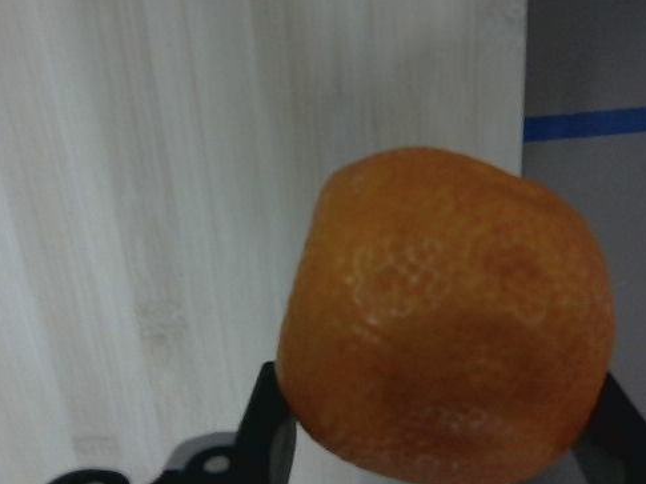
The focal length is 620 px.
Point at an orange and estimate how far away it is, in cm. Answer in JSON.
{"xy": [446, 340], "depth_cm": 11.9}
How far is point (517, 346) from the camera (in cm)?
11.9
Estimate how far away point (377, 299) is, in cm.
12.1
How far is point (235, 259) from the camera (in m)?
0.240
